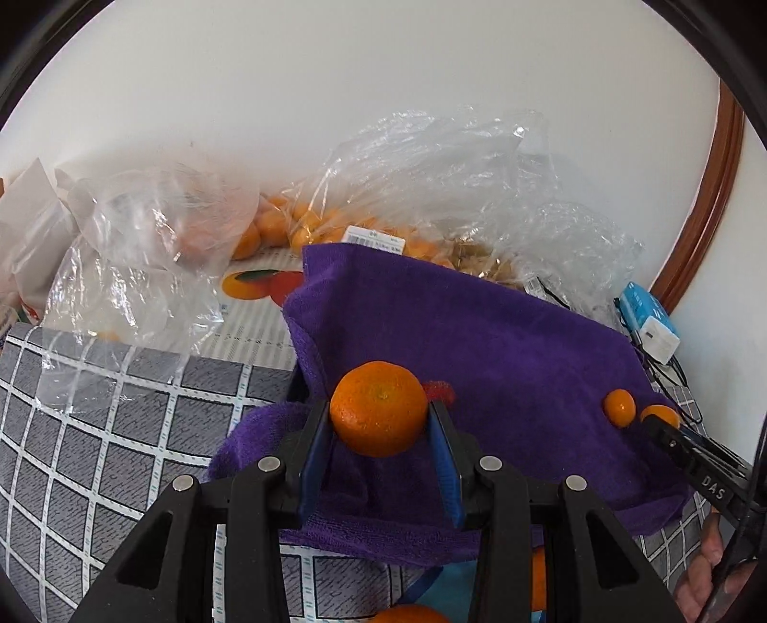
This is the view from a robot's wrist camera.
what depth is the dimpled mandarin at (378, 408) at 10.2 cm
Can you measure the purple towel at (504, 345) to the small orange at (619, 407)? 12.6 cm
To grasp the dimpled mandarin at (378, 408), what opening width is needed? 3.7 cm
